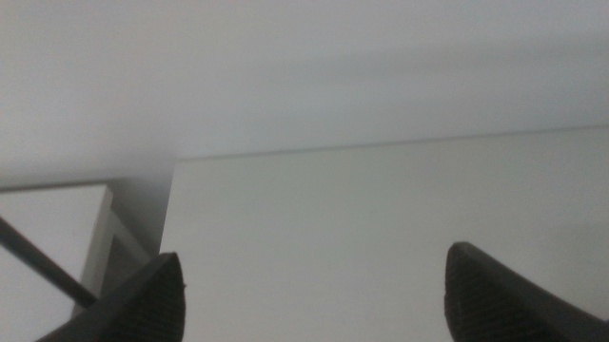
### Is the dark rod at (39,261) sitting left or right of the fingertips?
left

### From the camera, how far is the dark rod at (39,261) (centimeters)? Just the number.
42

